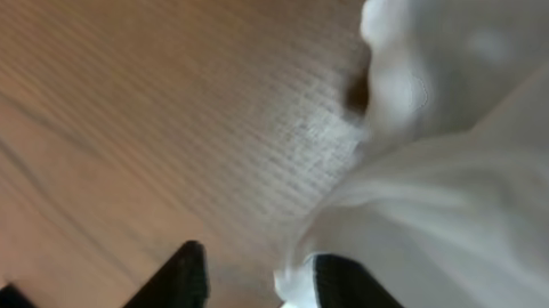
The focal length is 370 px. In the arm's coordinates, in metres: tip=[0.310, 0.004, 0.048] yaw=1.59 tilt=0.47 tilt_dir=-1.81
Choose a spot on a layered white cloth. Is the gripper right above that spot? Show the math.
Layered white cloth: pixel (525, 69)
Where the gripper would land: (325, 170)
Offset right in the picture ≈ 0.056 m
Offset up in the picture ≈ 0.047 m
Picture right, in the arm's axes = (cos(yaw), sin(yaw)) = (cos(1.59), sin(1.59)) = (-0.019, 1.000)
Picture up, in the arm's axes = (-sin(yaw), cos(yaw)) = (-1.000, -0.019)
Move = offset right * picture right + offset up * picture up = 0.056 * (-0.019, 1.000) + 0.047 * (-1.000, -0.019) = (-0.048, 0.055) m
Target = tip + move = (0.310, 0.004) + (-0.048, 0.055) = (0.262, 0.059) m
Length of the move = sqrt((-0.048)^2 + 0.055^2) = 0.073 m
Lined up (within 0.02 m)? 0.073 >= 0.02, so no
